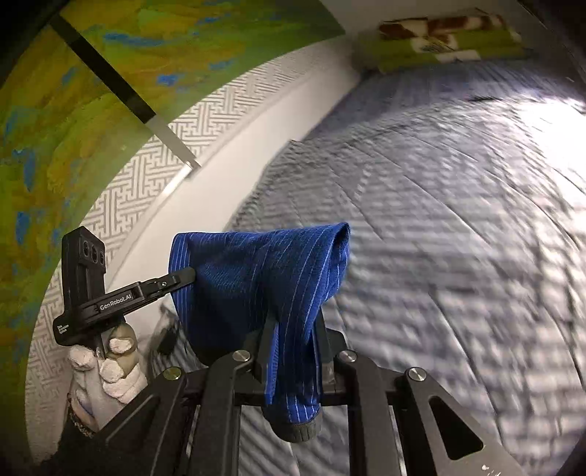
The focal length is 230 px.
The point at x=333, y=384 — depth? No need to be exact. Answer: It's about 67 millimeters away.
In terms of distance to the camera, which is greater: the point at x=353, y=163 or the point at x=383, y=310? Answer: The point at x=353, y=163 sits farther back.
For this image, is the point at x=364, y=352 less than 170 millimeters away from the camera? Answer: No
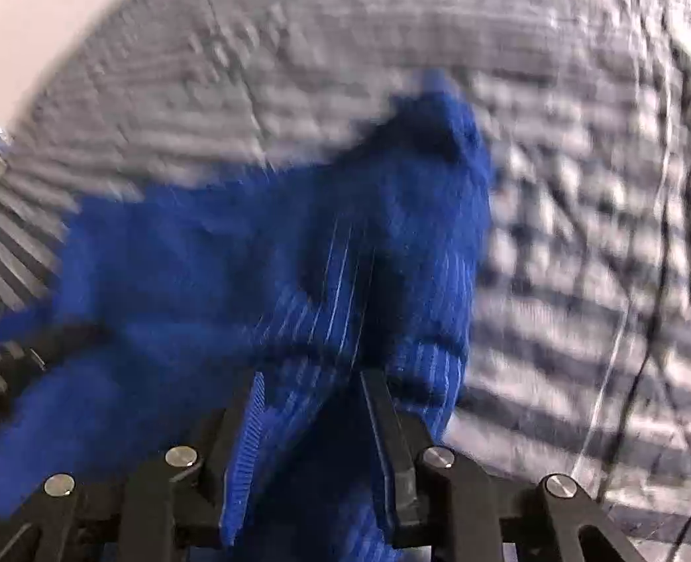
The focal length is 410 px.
The point at x=604, y=221 — depth? No need to be exact. Answer: It's about 131 millimeters away.
In terms of distance to the camera, which is greater: the point at x=548, y=431 or the point at x=327, y=131? Answer: The point at x=327, y=131 sits farther back.
For this image, is the point at x=382, y=109 less than 400 millimeters away from the camera? Answer: Yes
